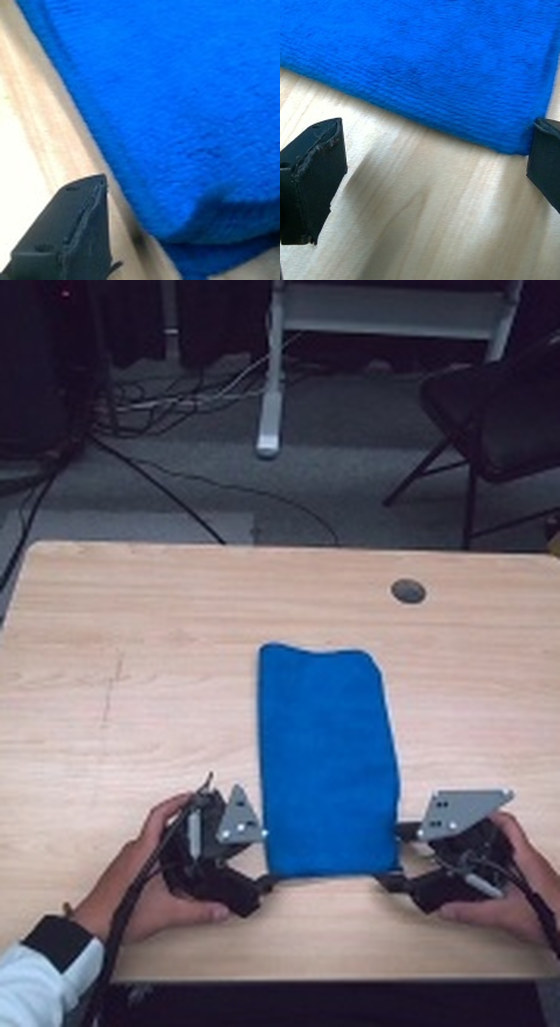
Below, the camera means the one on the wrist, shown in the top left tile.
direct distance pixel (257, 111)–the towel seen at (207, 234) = 36 mm
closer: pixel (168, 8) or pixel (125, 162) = pixel (125, 162)
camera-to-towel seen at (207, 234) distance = 90 mm
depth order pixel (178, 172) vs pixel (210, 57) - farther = pixel (210, 57)
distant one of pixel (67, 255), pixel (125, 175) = pixel (125, 175)
